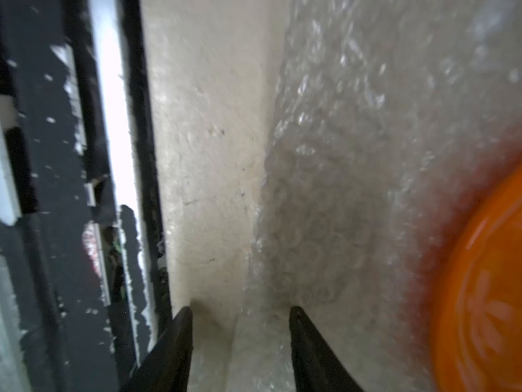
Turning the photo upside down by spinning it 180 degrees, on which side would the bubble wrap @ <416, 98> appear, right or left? Left.
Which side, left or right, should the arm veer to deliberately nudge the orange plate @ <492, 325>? Right.
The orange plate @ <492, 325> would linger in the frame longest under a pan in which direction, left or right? Right.
